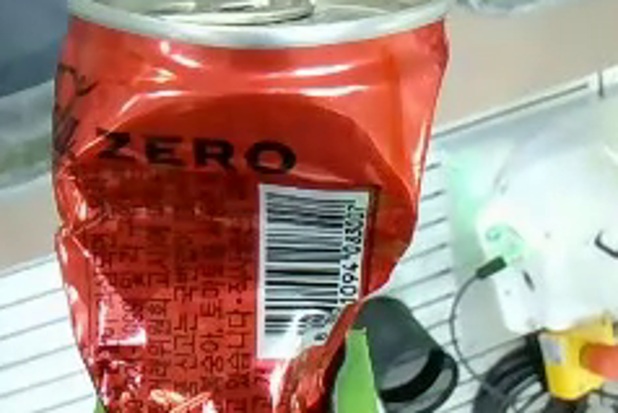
the white barcode label at [312, 229] depth (from camera) (centimetres) = 11.3
estimated width of the white barcode label at [312, 229] (centimetres) = 1.3
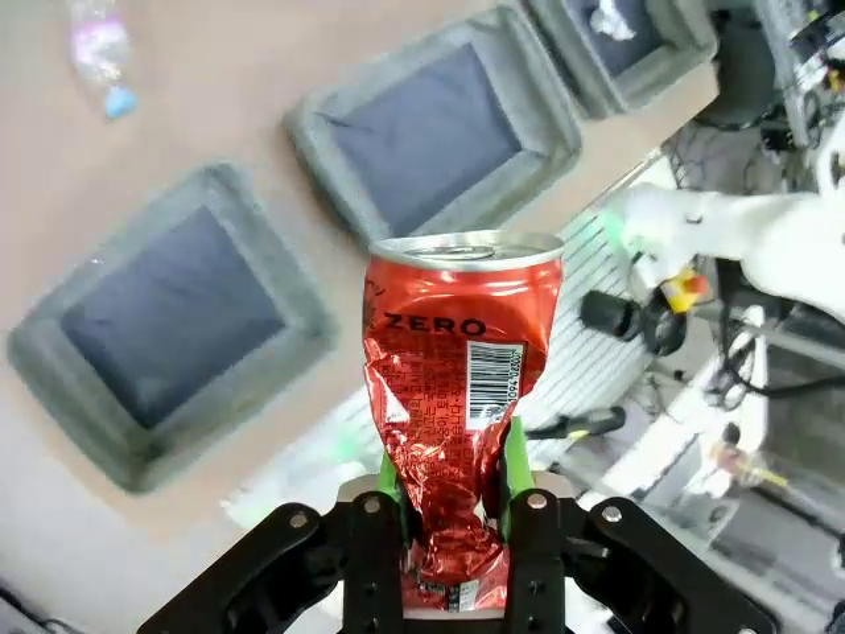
the dented red aluminium can depth (from camera) (centimetres) = 10.7
